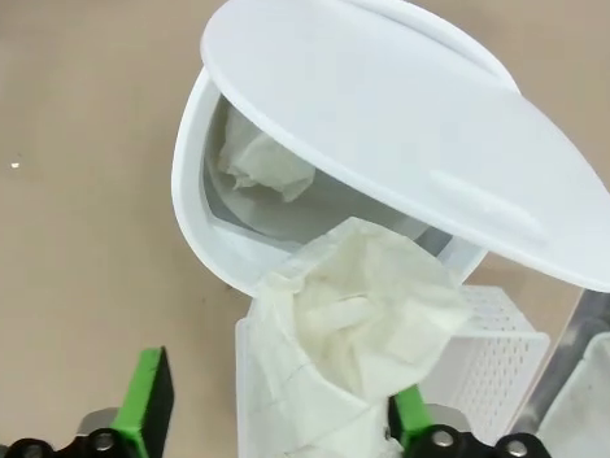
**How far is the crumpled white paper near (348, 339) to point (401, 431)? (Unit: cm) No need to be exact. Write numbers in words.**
Three centimetres.

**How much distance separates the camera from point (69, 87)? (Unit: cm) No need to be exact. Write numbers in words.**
Twenty-nine centimetres.

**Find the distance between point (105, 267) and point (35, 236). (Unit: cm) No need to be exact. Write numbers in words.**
Seven centimetres.

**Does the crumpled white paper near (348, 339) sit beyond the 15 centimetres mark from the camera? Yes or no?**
No.

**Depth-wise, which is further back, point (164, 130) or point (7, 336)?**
Point (7, 336).

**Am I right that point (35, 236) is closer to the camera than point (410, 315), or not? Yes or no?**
No.

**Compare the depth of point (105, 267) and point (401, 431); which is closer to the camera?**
Point (401, 431).

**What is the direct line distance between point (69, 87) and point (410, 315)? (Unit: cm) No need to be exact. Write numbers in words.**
Twenty-eight centimetres.

